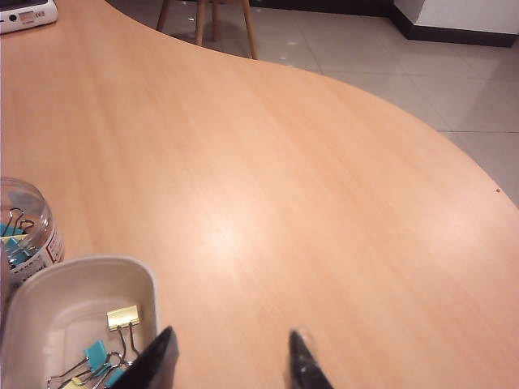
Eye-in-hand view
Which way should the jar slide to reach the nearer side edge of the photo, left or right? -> Left
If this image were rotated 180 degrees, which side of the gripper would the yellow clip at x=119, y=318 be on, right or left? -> Right
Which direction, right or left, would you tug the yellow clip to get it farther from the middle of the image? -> Left
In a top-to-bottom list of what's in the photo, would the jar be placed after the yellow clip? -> No
